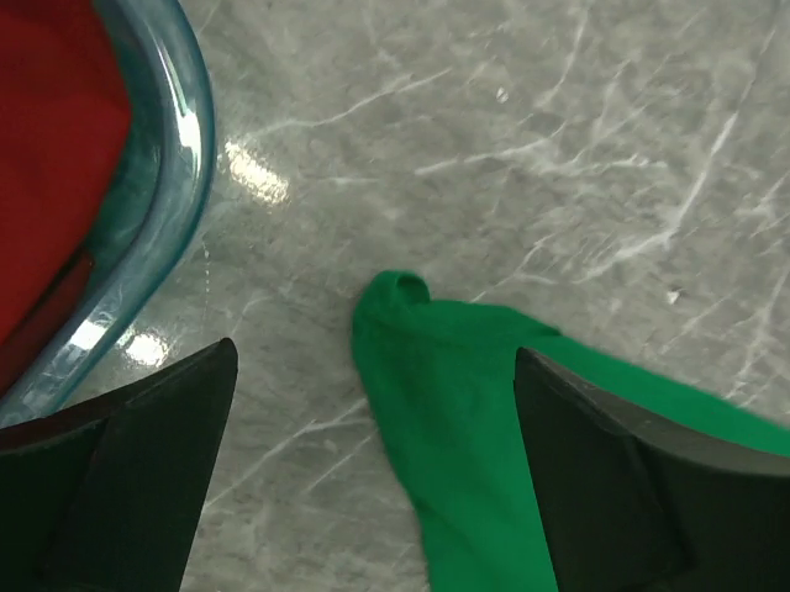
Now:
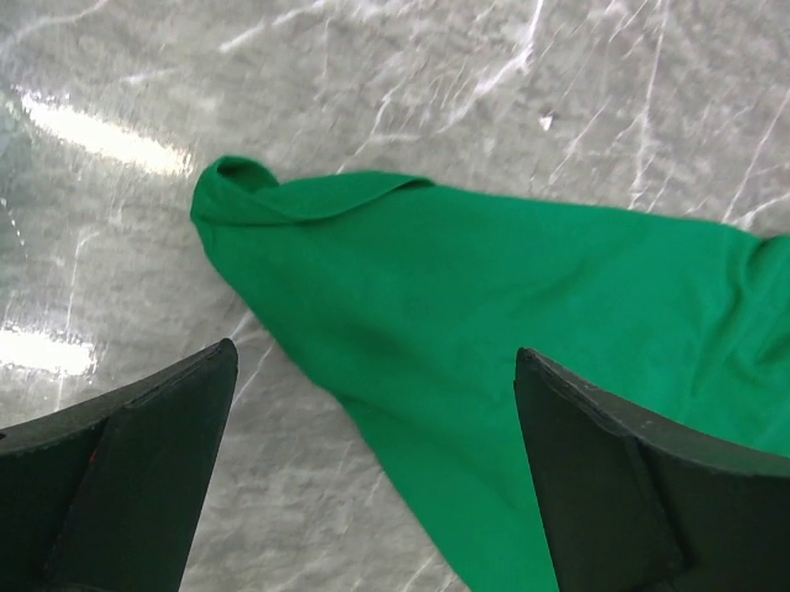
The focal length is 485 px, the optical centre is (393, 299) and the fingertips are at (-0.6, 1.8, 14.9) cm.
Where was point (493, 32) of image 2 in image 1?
[646, 208]
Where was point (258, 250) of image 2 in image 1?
[395, 352]
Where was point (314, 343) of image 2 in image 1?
[412, 445]
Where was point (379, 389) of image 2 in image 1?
[454, 503]
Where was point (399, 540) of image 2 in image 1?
out of view
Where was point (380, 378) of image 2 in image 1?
[458, 493]
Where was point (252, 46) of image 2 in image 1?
[442, 175]
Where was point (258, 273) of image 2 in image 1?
[387, 369]
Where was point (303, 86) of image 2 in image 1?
[472, 217]
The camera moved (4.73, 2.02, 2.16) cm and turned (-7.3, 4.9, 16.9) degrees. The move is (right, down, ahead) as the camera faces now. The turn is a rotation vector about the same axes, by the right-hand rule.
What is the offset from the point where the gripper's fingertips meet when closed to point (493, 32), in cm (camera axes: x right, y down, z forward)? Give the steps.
Match in image 1: (646, 208)
Lens distortion: small
With the camera's turn undone = (646, 208) rotated by (7.3, -4.9, -16.9) degrees = (559, 83)
Parallax in x = 559 − 493 = 66 px
Pixels from centre = 559 − 393 = 166 px
Depth = (focal length × move right − pixels from centre × move ahead) ÷ parallax = (485 × 4.73 − 166 × 2.16) ÷ 66 = (2294.05 − 358.56) ÷ 66 = 1935.49 ÷ 66 = 29.3 cm
Right of the camera ≈ 6.1 cm
Down from the camera ≈ -16.4 cm
From the fingertips = (right, down, depth) − fingertips = (6.1, -16.4, 29.3) − (-0.6, 1.8, 14.9) = (6.7, -18.2, 14.4) cm
Between the fingers? no
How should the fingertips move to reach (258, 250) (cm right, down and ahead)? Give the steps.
Match in image 1: (395, 352)
Lens distortion: small
With the camera's turn undone = (395, 352) rotated by (7.3, -4.9, -16.9) degrees = (360, 294)
Parallax in x = 360 − 258 = 102 px
Pixels from centre = 360 − 393 = -33 px
Depth = (focal length × move right − pixels from centre × move ahead) ÷ parallax = (485 × 4.73 − (-33) × 2.16) ÷ 102 = (2294.05 − (-71.28)) ÷ 102 = 2365.33 ÷ 102 = 23.2 cm
Right of the camera = (x − centre x) × depth ÷ focal length = (258 − 393) × 23.2 ÷ 485 = -6.5 cm
Down from the camera = (y − centre y) × depth ÷ focal length = (250 − 299) × 23.2 ÷ 485 = -2.3 cm
From the fingertips = (right, down, depth) − fingertips = (-6.5, -2.3, 23.2) − (-0.6, 1.8, 14.9) = (-5.9, -4.1, 8.3) cm
Between the fingers? no
